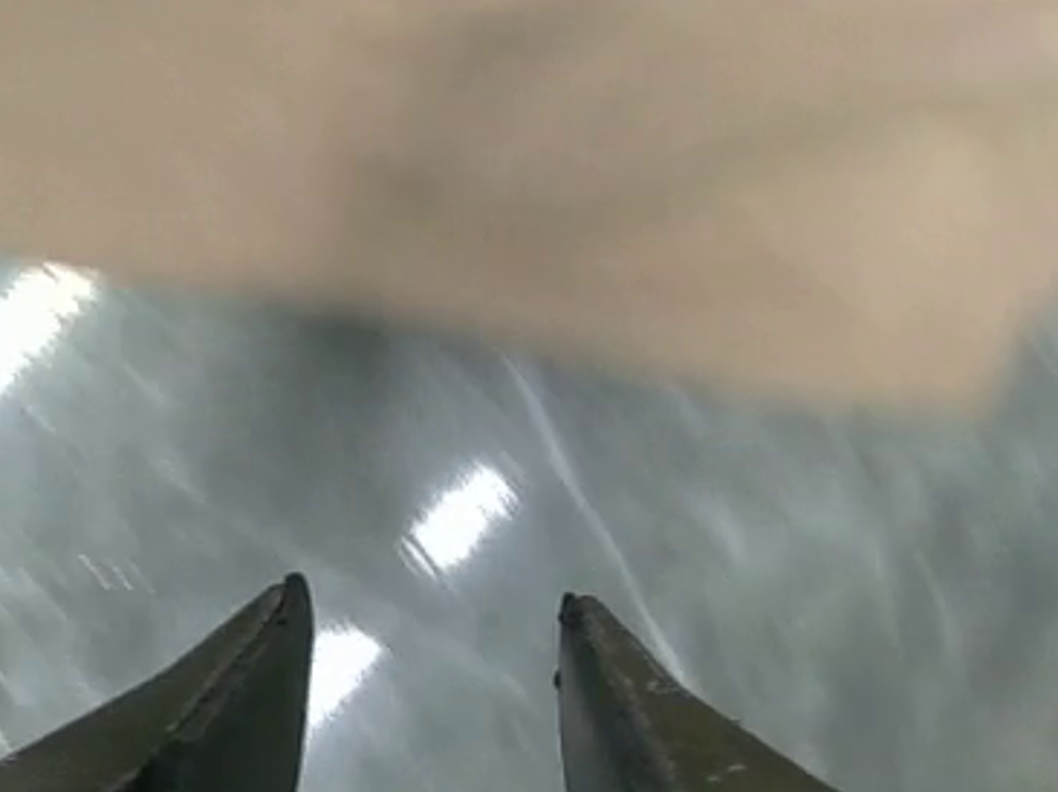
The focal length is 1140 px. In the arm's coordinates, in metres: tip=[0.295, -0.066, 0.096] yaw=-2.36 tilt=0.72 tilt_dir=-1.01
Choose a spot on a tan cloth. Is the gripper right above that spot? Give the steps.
Tan cloth: pixel (761, 82)
Where the gripper would land: (374, 486)
Error right in the picture ~ 0.080 m
Error up in the picture ~ 0.084 m
Picture right, in the arm's axes = (cos(yaw), sin(yaw)) = (cos(-2.36), sin(-2.36)) = (-0.710, -0.704)
Picture up, in the arm's axes = (-sin(yaw), cos(yaw)) = (0.704, -0.710)
Move = error right * picture right + error up * picture up = 0.080 * (-0.710, -0.704) + 0.084 * (0.704, -0.710) = (0.002, -0.116) m
New position = tip + move = (0.295, -0.066) + (0.002, -0.116) = (0.297, -0.182) m
Length of the move = sqrt(0.002**2 + (-0.116)**2) = 0.116 m
Lined up (within 0.02 m)? 0.116 >= 0.02, so no
